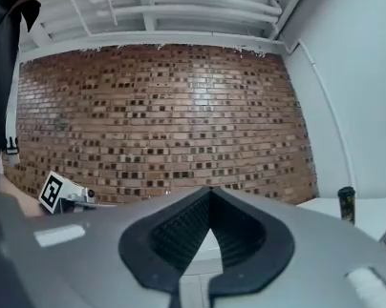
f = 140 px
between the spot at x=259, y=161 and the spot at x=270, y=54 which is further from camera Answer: The spot at x=270, y=54
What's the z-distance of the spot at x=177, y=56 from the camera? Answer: 1.261 meters
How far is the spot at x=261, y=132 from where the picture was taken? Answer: 1.187 meters
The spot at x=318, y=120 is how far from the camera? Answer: 1.036 meters
